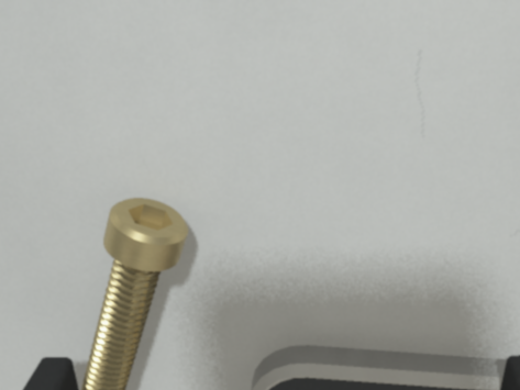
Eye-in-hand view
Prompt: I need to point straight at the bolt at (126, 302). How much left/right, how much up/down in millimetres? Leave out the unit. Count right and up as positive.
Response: [-27, 17]

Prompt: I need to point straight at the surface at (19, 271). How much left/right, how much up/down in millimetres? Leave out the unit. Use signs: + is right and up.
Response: [-48, 16]

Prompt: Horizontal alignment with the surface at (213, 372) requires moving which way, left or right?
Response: left

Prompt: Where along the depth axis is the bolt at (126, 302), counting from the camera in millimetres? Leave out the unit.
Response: 107

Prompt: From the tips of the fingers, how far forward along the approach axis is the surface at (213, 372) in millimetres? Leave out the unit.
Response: 11

